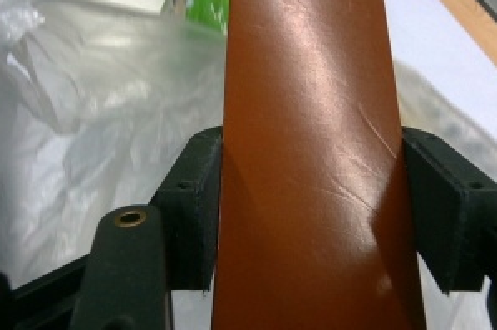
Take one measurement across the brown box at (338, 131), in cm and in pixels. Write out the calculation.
Actual size ≈ 4.6 cm
Endpoints: (223, 131), (401, 131)
Apparent size = 401 − 223 = 178 px
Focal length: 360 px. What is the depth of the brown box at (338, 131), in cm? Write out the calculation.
Depth = focal length × actual size / apparent size = 360 × 4.6 / 178 = 9.3 cm
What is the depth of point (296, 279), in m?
0.081
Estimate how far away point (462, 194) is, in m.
0.070
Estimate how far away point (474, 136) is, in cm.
36.5
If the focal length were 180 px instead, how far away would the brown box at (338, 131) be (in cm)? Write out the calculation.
Depth = focal length × actual size / apparent size = 180 × 4.6 / 178 = 4.7 cm
